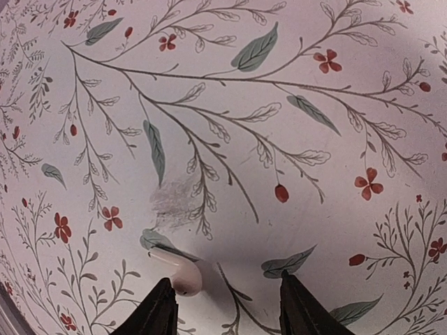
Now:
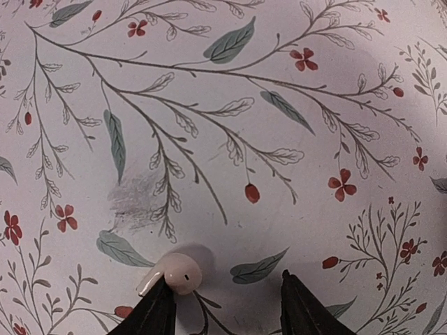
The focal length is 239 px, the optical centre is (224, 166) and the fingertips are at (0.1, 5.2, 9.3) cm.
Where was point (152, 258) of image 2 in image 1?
[190, 254]
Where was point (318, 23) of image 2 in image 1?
[339, 23]
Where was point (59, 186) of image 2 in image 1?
[105, 190]
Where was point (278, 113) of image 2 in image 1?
[304, 116]
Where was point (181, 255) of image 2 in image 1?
[216, 251]
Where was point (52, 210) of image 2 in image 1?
[99, 211]
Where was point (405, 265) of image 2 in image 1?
[433, 264]
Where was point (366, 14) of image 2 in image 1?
[388, 8]
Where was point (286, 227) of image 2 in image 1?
[313, 225]
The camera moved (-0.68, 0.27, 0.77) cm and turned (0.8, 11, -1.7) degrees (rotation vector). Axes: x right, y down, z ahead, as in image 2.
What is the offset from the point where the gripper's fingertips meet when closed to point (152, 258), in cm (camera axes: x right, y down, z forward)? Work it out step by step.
Match in image 1: (190, 254)
Lens distortion: too large to triangulate
Depth: about 9.6 cm
Right of the camera: about -3.2 cm
Down from the camera: about 4.1 cm
Offset = (right, down, depth) - fingertips = (-3.2, 4.1, 9.6) - (0.1, 5.2, 9.3) = (-3.3, -1.1, 0.3) cm
Between the fingers? maybe
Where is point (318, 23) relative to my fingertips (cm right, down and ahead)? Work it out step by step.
Match in image 1: (339, 23)
Lens distortion: too large to triangulate
Depth: about 10.6 cm
Right of the camera: about 5.1 cm
Down from the camera: about -7.7 cm
Offset = (right, down, depth) - fingertips = (5.1, -7.7, 10.6) - (0.1, 5.2, 9.3) = (5.0, -12.9, 1.3) cm
Between the fingers? no
